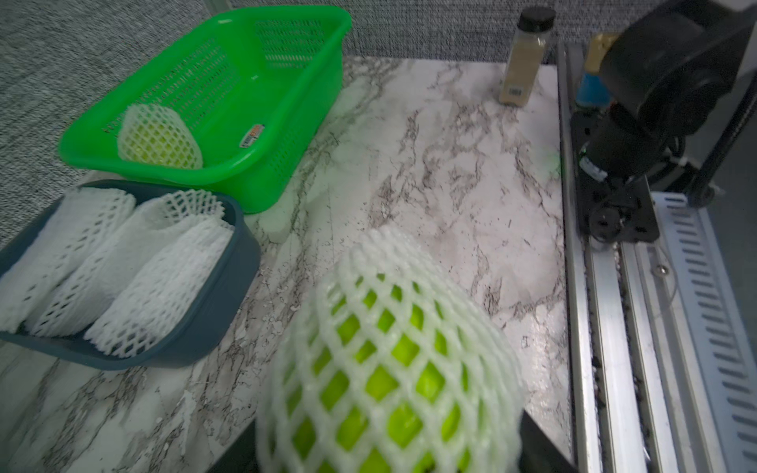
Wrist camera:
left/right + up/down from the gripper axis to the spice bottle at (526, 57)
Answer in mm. Move the gripper 185 millimeters right and 133 millimeters up.
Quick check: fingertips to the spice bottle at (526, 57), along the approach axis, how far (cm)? That'd be 35.3 centimeters.
